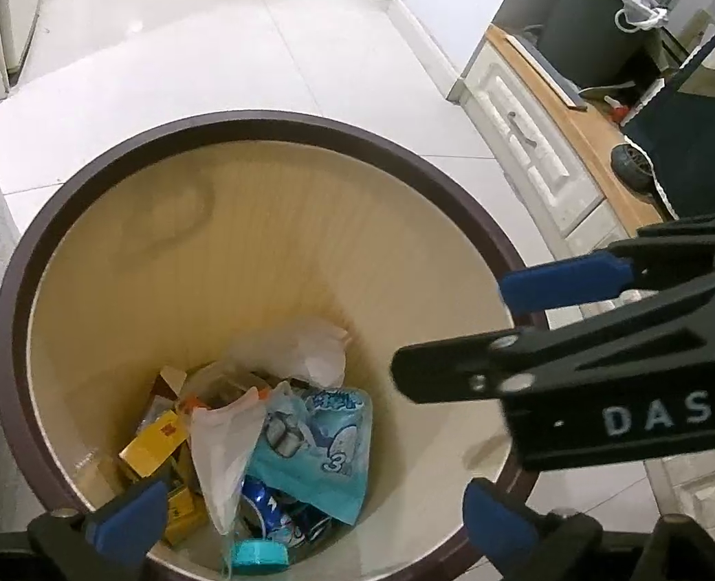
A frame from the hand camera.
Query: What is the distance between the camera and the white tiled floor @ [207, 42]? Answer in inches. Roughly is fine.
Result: around 45 in
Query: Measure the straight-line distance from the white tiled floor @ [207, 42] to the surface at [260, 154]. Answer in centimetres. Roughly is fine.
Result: around 107 cm
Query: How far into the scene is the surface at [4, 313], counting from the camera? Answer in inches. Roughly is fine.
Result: around 7 in
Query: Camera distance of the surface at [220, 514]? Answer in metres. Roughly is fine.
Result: around 0.30 m
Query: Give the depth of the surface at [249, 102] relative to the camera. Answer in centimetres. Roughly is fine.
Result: around 105 cm
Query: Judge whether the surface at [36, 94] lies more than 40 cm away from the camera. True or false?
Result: true
